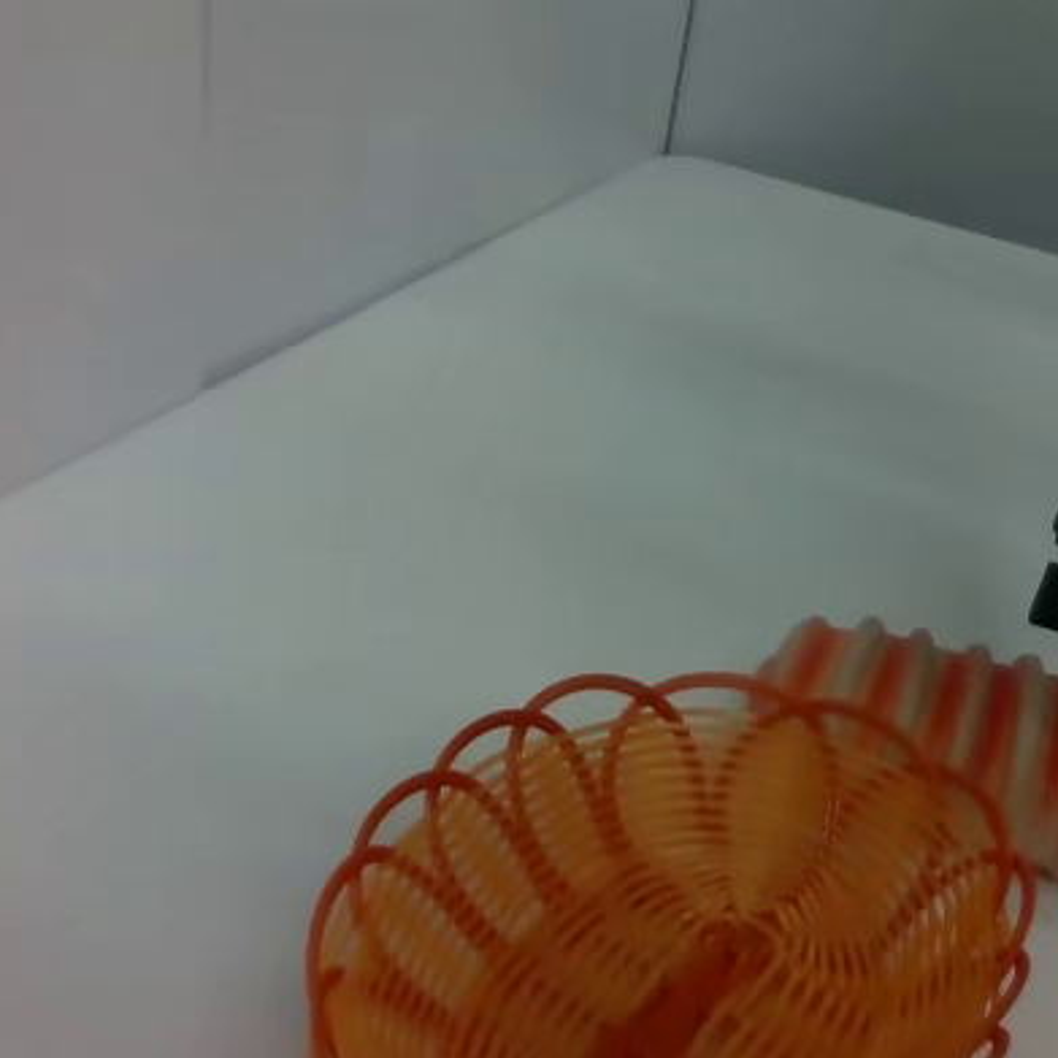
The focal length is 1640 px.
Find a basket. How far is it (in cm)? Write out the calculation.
Location: (664, 972)
Edge pixels: (309, 990), (1026, 964)
Size in the image = √((1026 - 309)² + (990 - 964)²) = 717 px
Actual size ≈ 14.4 cm
Distance from the camera = focal length · actual size / size in the image = 1640 · 14.4 / 717 = 32.9 cm
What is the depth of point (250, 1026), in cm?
35.6
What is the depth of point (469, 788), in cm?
35.5
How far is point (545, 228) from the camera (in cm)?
76.6
